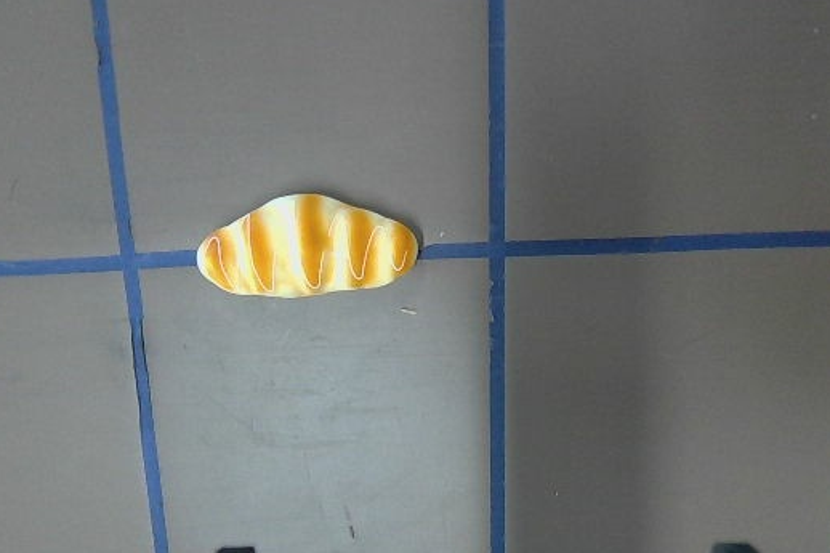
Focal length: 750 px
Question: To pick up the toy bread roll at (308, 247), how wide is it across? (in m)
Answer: 0.061 m

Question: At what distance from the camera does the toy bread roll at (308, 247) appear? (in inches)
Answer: 17.8 in

